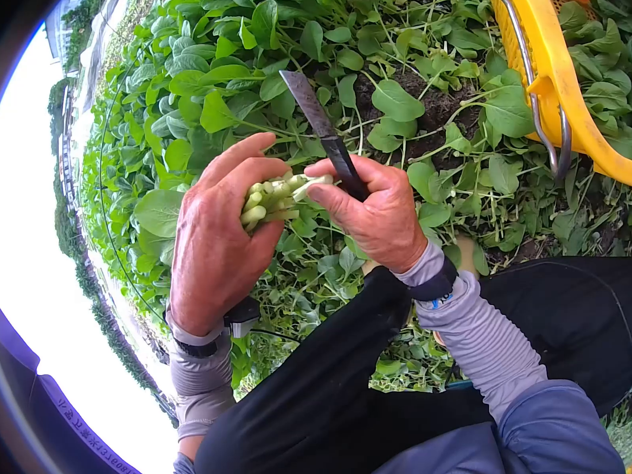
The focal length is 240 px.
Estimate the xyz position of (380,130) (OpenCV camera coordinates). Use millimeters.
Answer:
(100, -173, 356)

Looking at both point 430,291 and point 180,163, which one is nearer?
point 430,291

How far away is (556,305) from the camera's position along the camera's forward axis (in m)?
0.217

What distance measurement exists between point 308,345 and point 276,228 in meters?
0.145

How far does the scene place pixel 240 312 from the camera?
22.7 cm

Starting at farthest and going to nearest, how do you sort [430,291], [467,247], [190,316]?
[467,247], [430,291], [190,316]

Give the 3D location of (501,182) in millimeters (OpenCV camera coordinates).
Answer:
(295, -90, 301)

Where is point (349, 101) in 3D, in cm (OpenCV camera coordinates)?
(5.1, -22.7, 36.2)

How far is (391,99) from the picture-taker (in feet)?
0.931

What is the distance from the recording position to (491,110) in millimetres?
210

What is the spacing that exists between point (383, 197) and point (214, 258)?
0.489ft

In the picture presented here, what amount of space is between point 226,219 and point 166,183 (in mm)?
349

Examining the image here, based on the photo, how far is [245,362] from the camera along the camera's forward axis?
679 millimetres

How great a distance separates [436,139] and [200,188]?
359mm

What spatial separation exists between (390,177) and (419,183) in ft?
0.540

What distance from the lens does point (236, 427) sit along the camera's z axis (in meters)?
0.163

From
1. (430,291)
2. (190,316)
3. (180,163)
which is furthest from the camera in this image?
(180,163)

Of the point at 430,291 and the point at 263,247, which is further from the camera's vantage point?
the point at 430,291

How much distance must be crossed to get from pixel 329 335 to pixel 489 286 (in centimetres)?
28.9

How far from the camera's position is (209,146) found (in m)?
0.349

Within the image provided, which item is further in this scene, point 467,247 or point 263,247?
point 467,247

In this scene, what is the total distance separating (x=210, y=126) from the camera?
304 mm

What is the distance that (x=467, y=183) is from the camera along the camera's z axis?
1.101 ft
